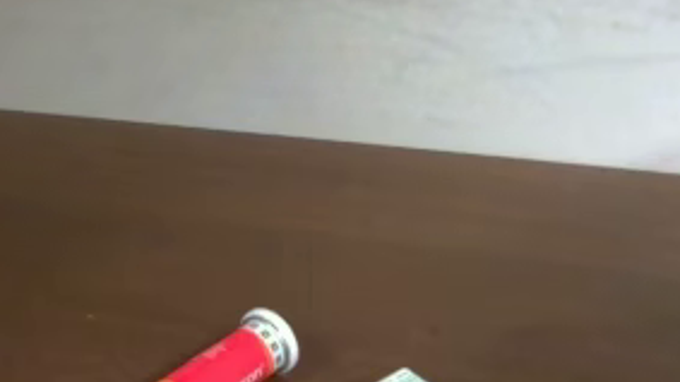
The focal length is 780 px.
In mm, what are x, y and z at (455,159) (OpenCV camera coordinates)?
(87, -23, 622)

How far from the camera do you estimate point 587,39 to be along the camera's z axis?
58.2cm

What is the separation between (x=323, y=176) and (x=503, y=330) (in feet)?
0.69

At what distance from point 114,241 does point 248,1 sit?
0.23 metres

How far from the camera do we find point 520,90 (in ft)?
1.99

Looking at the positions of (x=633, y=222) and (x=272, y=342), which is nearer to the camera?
(x=272, y=342)

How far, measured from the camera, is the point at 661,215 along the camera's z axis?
54.9 centimetres

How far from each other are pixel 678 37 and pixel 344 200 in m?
0.26

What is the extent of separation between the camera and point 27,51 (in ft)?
2.18

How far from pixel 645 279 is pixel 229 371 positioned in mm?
265

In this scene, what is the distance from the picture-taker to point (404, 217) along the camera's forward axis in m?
0.53

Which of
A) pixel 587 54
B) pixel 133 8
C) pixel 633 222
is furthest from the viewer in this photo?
pixel 133 8

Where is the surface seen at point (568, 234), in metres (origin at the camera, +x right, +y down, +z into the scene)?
(0.145, 0.029, 0.520)

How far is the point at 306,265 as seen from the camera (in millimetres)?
473

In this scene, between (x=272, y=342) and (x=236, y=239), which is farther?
(x=236, y=239)

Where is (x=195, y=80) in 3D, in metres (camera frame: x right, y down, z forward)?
(-0.121, -0.091, 0.648)

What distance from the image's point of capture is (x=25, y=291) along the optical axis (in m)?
0.43

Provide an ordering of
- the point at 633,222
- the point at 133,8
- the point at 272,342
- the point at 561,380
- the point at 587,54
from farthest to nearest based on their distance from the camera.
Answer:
the point at 133,8, the point at 587,54, the point at 633,222, the point at 561,380, the point at 272,342

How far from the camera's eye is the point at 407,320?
0.43 m

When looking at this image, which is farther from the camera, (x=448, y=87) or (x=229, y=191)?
(x=448, y=87)

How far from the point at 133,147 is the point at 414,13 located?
0.796 ft

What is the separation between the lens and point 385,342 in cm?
40.7

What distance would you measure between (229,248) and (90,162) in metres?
0.18
